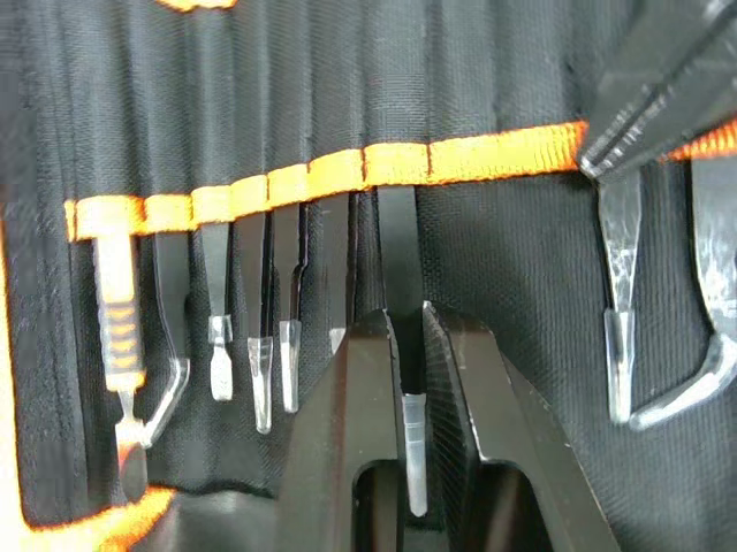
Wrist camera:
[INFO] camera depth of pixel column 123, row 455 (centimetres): 12.2
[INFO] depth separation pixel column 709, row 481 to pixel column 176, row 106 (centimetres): 3.0
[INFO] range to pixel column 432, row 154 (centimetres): 10.5
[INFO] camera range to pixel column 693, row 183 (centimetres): 8.7
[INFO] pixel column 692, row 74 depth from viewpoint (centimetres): 8.1
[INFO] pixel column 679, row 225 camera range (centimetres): 9.0
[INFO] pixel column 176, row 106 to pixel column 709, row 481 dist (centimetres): 14.9
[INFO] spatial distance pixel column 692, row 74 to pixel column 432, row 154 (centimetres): 5.1
